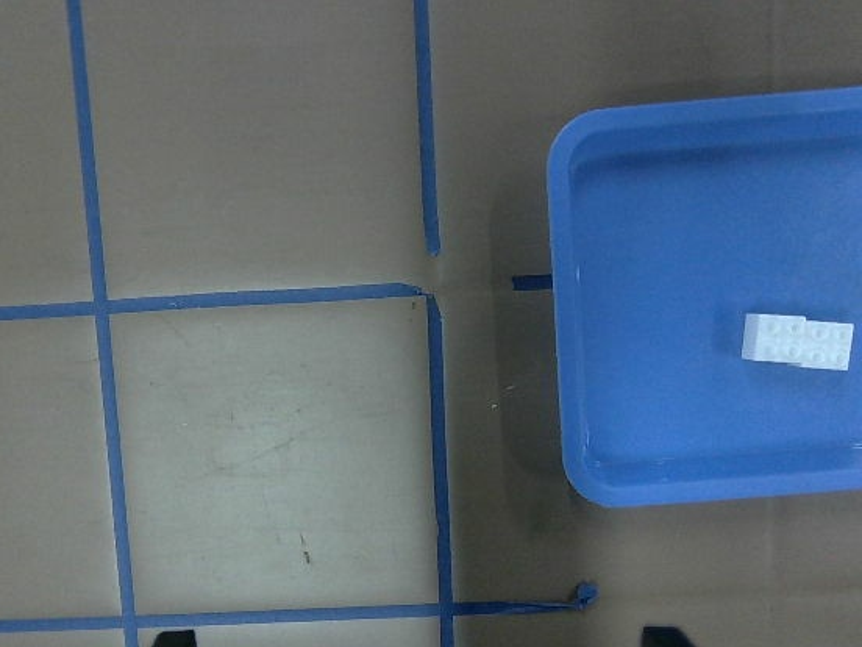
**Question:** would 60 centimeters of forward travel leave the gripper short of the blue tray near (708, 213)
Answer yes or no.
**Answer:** no

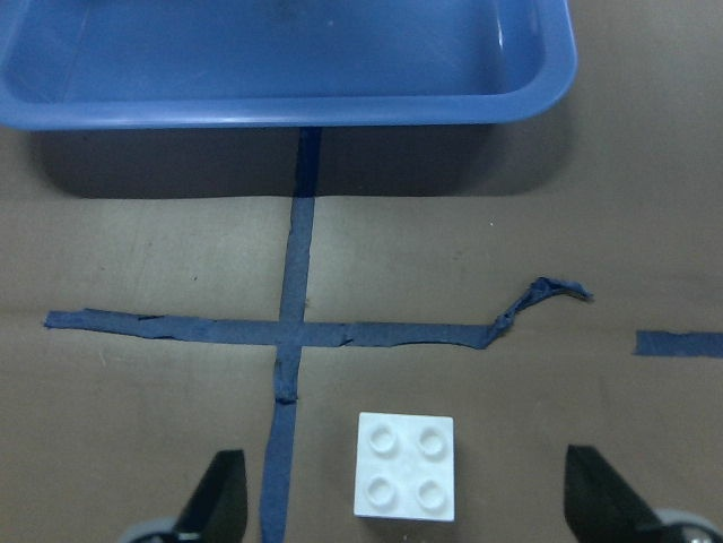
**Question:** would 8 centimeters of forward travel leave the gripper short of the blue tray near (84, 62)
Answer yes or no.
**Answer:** yes

